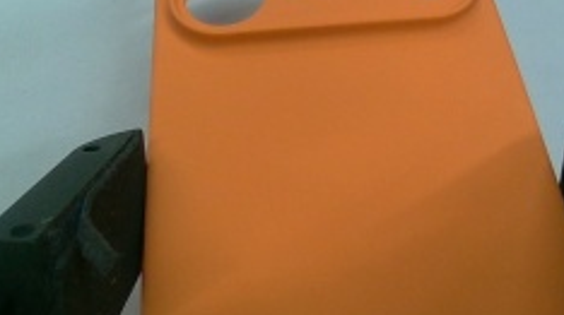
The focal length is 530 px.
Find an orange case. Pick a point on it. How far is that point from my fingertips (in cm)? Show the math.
Where the fingertips would meet: pixel (345, 163), depth ~ 11.2 cm
Orange case: pixel (372, 306), depth ~ 8.0 cm
Forward = object depth - fingertip depth = 8.0 - 11.2 = -3.2 cm
Right of the fingertips ~ 0.1 cm
Down from the fingertips ~ 2.1 cm
Total distance = sqrt(forward**2 + right**2 + down**2) = sqrt((-3.2)**2 + 0.1**2 + 2.1**2) = 3.8 cm
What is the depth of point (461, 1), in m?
0.102
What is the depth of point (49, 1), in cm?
14.9
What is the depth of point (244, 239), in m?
0.084
